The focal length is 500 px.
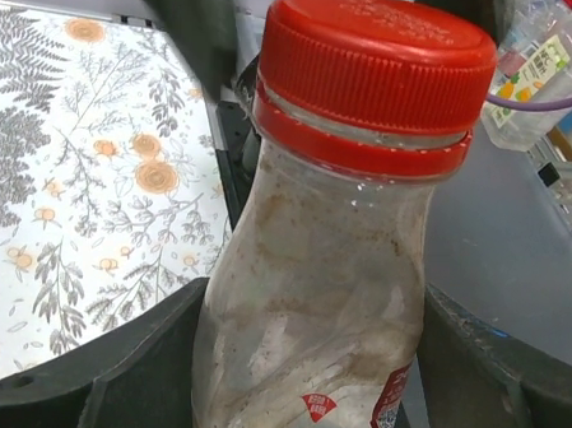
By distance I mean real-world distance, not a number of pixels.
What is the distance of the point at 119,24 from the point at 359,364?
0.601 meters

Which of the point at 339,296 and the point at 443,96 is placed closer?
the point at 443,96

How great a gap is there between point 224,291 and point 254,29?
0.649 m

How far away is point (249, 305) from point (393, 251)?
0.033 m

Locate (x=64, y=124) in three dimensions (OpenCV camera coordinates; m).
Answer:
(-0.212, -0.086, 0.494)

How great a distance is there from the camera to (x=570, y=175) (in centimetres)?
72.9

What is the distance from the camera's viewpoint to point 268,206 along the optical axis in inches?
4.05

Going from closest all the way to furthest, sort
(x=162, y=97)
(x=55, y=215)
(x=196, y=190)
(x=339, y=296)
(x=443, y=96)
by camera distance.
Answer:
(x=443, y=96), (x=339, y=296), (x=55, y=215), (x=196, y=190), (x=162, y=97)

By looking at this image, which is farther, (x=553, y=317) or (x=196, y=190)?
(x=553, y=317)

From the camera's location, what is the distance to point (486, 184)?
26.83 inches

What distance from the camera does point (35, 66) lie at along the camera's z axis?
523 millimetres

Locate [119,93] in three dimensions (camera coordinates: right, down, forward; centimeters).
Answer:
(-17.5, -12.6, 54.0)

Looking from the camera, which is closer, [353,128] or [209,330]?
[353,128]

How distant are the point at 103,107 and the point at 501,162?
1.792 feet

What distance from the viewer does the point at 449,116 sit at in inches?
3.09

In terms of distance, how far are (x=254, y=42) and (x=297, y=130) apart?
2.088 feet

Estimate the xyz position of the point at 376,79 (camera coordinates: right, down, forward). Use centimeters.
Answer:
(1.4, -2.0, 7.4)

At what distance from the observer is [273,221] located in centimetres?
10.2

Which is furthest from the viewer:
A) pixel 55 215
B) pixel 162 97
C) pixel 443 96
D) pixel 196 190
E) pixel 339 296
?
pixel 162 97

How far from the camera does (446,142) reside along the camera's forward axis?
0.083 m

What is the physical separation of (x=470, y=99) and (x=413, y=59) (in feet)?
0.044

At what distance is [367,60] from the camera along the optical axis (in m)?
0.074

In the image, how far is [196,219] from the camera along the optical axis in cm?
48.0
